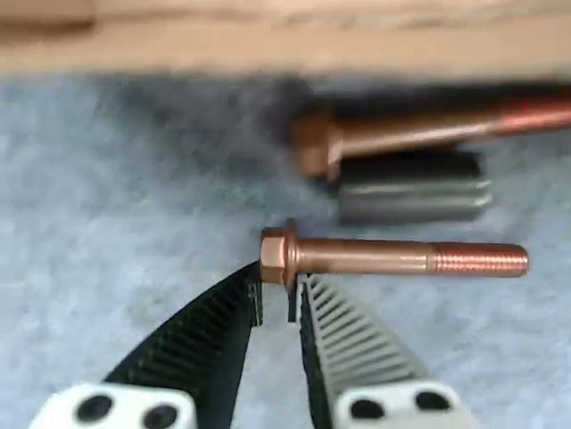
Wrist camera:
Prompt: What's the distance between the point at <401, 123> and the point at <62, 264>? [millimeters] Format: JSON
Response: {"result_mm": 108}

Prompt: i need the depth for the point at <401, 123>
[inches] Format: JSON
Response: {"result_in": 3.8}

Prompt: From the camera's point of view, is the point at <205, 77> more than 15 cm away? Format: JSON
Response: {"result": false}

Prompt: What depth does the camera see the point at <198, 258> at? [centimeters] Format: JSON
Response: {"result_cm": 12.3}

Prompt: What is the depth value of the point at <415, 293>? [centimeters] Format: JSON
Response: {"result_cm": 12.6}

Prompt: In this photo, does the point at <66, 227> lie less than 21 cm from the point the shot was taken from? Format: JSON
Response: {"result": true}

